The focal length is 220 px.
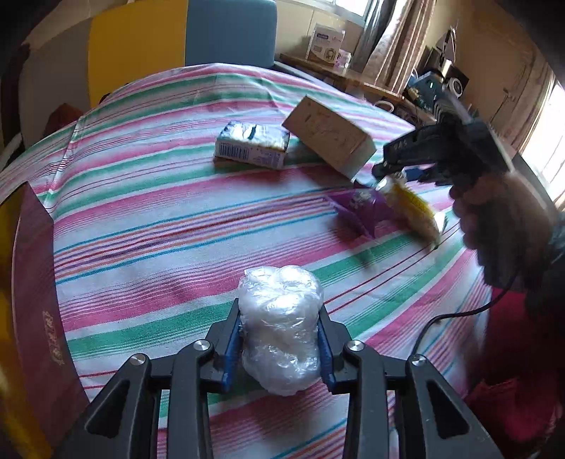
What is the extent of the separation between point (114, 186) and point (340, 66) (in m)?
1.360

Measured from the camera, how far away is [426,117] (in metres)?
1.117

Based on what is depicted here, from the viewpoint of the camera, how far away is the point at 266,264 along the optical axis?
15.3 centimetres

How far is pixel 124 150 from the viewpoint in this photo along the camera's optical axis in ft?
0.642

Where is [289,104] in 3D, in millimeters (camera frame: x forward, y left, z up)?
(336, -20, 259)

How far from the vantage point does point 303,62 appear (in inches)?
29.53

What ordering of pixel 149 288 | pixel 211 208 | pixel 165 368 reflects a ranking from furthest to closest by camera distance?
pixel 211 208 > pixel 149 288 > pixel 165 368

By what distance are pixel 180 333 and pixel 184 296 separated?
0.081 ft

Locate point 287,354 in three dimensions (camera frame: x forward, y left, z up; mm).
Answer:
(90, -5, -49)

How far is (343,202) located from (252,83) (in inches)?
11.79

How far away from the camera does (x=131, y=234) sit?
0.464 ft

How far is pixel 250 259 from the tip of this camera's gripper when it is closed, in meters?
0.039

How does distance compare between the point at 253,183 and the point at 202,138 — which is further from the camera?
the point at 202,138

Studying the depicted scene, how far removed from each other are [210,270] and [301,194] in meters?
0.115

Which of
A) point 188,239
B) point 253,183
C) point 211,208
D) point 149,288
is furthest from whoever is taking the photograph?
point 253,183

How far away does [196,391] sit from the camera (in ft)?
0.173

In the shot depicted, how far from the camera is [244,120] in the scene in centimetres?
27.2

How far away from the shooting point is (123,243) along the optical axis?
5.32 inches

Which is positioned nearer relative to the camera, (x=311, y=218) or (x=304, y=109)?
(x=311, y=218)

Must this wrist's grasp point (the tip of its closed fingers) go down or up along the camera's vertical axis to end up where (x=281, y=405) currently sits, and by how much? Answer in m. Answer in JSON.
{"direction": "down", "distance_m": 0.055}

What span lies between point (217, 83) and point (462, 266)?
452 millimetres

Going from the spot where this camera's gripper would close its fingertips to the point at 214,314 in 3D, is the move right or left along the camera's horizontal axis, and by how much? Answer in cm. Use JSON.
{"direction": "left", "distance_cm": 3.9}

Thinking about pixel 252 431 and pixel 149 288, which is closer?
pixel 252 431

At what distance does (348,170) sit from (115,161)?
0.263 metres

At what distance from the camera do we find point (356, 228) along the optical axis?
187mm

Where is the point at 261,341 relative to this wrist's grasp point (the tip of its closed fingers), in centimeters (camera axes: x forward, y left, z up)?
(-3.6, 0.7, -1.0)

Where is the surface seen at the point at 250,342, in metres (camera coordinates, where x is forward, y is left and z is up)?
(0.097, 0.013, -0.046)
